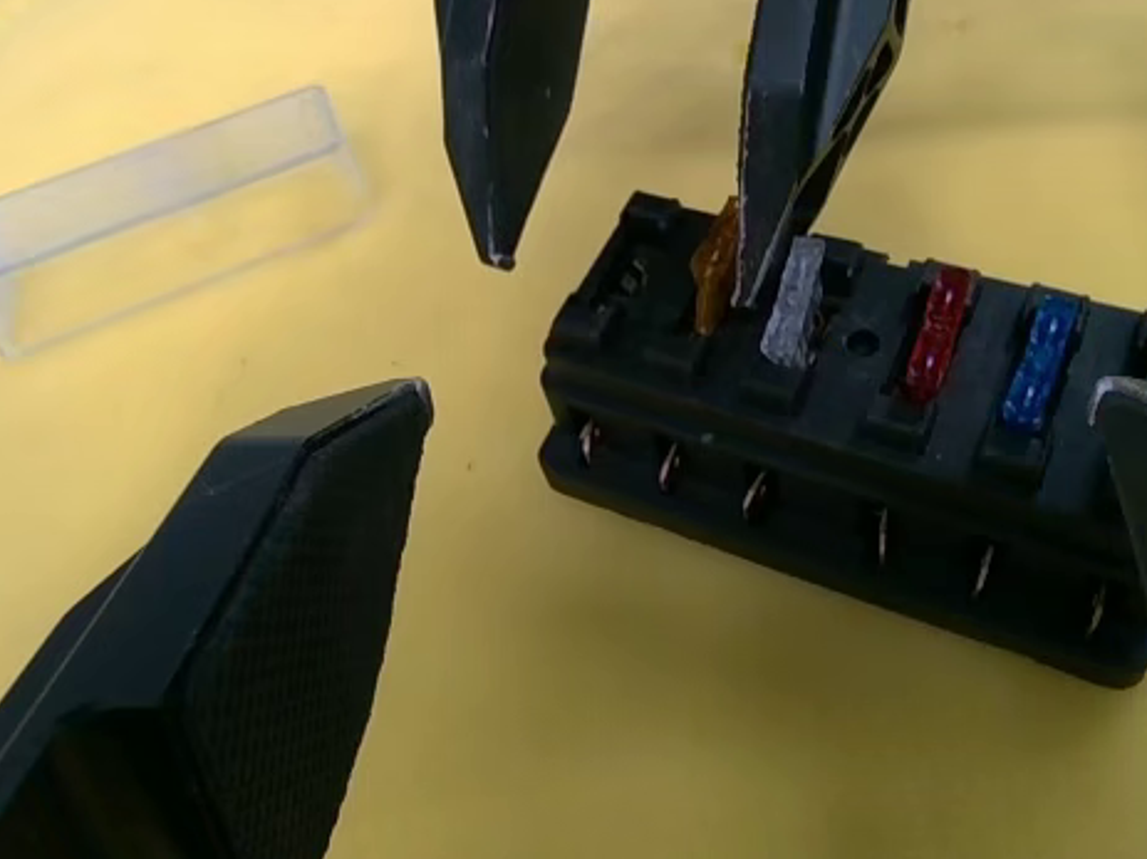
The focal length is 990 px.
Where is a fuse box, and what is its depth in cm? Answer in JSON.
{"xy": [912, 483], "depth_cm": 13.3}
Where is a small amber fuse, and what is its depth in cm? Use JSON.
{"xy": [714, 256], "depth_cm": 15.4}
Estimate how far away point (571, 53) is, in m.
0.167
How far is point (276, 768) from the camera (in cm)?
6.7
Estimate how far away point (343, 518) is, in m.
0.079
